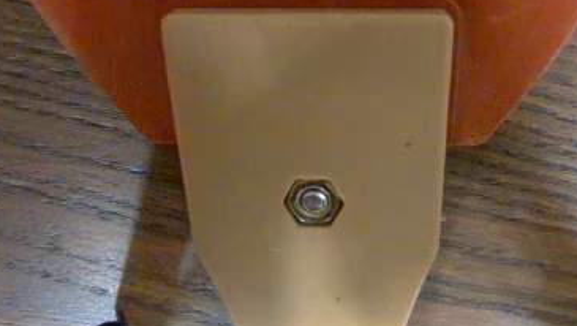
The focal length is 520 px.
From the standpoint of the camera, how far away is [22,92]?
0.288 feet

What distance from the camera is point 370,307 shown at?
73 mm

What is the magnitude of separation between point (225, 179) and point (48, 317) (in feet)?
0.19

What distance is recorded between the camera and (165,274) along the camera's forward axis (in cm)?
9.7

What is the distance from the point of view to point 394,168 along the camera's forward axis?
6.4cm

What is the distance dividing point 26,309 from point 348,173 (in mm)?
74

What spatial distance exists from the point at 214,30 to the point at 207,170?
0.69 inches

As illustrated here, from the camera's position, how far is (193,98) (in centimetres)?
6.6

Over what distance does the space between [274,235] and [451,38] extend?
0.03m

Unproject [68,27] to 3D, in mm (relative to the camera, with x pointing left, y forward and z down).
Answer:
(27, 69, -17)

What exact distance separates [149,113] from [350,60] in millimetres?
28

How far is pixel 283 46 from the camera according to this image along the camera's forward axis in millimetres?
62

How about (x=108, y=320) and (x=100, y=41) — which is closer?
(x=100, y=41)

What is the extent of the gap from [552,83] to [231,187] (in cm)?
5.0

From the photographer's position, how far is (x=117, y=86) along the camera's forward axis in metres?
0.07

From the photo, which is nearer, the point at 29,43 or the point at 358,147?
the point at 358,147

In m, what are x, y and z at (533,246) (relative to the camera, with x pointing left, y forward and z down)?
(-0.042, 0.084, 0.014)

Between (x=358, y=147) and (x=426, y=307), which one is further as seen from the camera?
(x=426, y=307)

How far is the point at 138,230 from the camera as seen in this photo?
9.5cm

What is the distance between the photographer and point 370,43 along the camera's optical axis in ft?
0.20

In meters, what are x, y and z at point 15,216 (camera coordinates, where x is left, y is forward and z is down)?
(0.047, 0.097, 0.009)
